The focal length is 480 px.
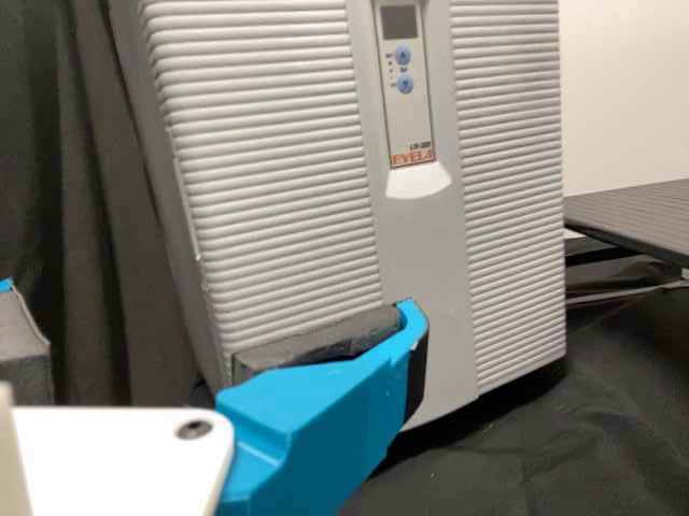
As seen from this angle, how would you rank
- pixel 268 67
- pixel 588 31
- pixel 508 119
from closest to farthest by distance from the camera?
pixel 268 67 → pixel 508 119 → pixel 588 31

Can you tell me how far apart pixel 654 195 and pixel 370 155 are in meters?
0.377

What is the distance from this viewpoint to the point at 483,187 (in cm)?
36.6

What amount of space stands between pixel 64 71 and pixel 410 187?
19.08 inches

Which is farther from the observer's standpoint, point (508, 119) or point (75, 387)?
point (75, 387)

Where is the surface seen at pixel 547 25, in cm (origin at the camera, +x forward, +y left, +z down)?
(36.5, -15.4, -17.3)

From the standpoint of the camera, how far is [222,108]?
0.283 m

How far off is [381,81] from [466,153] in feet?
0.276

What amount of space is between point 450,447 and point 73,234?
0.514 meters

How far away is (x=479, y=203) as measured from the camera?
0.367 metres

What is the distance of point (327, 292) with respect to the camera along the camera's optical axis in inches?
12.87

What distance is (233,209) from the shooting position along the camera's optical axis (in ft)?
0.968

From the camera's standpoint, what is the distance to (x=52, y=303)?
0.634 metres

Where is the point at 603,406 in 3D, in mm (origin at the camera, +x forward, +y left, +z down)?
(407, -218, 127)

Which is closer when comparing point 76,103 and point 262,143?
point 262,143

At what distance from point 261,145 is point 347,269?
0.099 m

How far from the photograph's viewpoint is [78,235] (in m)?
0.616

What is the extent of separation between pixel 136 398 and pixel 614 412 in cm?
56.7

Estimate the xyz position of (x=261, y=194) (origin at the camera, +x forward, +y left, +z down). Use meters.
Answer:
(0.299, 0.050, -0.038)

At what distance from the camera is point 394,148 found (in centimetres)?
33.0

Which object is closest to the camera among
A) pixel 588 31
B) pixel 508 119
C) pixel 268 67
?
pixel 268 67

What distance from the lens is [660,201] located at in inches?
19.45

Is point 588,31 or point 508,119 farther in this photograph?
point 588,31
